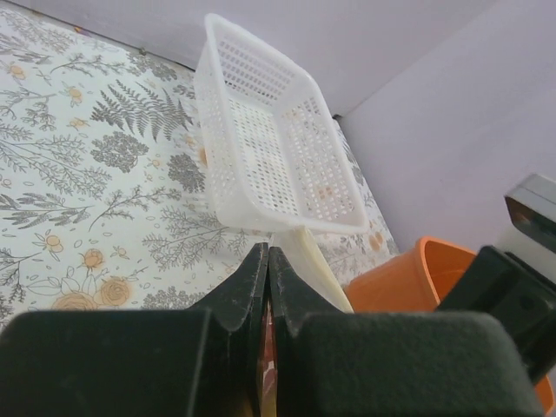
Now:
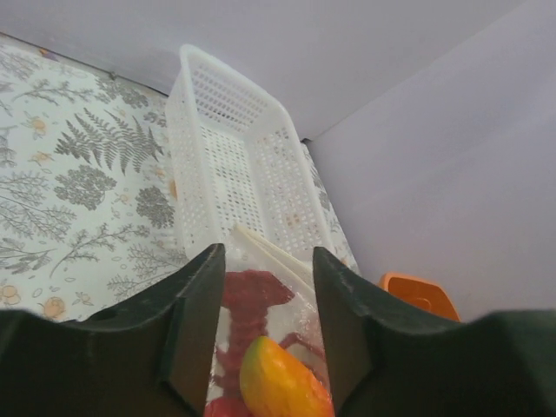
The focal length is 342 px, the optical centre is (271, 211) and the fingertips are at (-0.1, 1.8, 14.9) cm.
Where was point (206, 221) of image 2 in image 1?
[236, 187]
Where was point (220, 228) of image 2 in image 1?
[251, 196]
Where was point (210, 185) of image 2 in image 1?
[240, 154]
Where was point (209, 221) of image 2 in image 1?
[240, 188]
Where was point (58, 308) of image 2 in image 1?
[97, 259]
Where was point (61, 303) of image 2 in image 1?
[99, 255]
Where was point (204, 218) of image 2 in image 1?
[234, 185]
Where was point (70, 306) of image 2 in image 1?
[108, 258]
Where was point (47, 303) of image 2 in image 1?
[87, 254]
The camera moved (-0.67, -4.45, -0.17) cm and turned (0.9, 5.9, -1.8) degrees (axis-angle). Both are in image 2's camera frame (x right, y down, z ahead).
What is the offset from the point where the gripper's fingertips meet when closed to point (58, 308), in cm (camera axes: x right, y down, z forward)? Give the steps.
In image 1: (97, 259)
Lens distortion: small
With the camera's turn undone = (97, 259) rotated by (-0.9, -5.9, 1.8) degrees = (48, 261)
Parallax in y = 261 − 308 = -47 px
Pixels from centre = 261 − 211 = 50 px
Depth = (focal length × move down − pixels from centre × move ahead) ÷ parallax = (342 × (-4.45) − 50 × (-0.17)) ÷ (-47) = (-1521.9 − (-8.5)) ÷ (-47) = -1513.4 ÷ (-47) = 32.2 cm
Right of the camera ≈ -20.4 cm
Down from the camera ≈ 9.3 cm
From the fingertips = (right, down, depth) − fingertips = (-20.4, 9.3, 32.2) − (-0.1, 1.8, 14.9) = (-20.3, 7.5, 17.3) cm
If I closed now, would that point be between the fingertips? no
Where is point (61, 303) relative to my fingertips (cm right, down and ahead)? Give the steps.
In image 1: (99, 255)
Lens distortion: small
With the camera's turn undone = (99, 255) rotated by (-0.9, -5.9, 1.8) degrees = (50, 257)
Parallax in y = 257 − 303 = -46 px
Pixels from centre = 257 − 211 = 46 px
Depth = (focal length × move down − pixels from centre × move ahead) ÷ parallax = (342 × (-4.45) − 46 × (-0.17)) ÷ (-46) = (-1521.9 − (-7.82)) ÷ (-46) = -1514.08 ÷ (-46) = 32.9 cm
Right of the camera ≈ -20.5 cm
Down from the camera ≈ 8.9 cm
From the fingertips = (right, down, depth) − fingertips = (-20.5, 8.9, 32.9) − (-0.1, 1.8, 14.9) = (-20.4, 7.1, 18.0) cm
If I closed now, would that point be between the fingertips? no
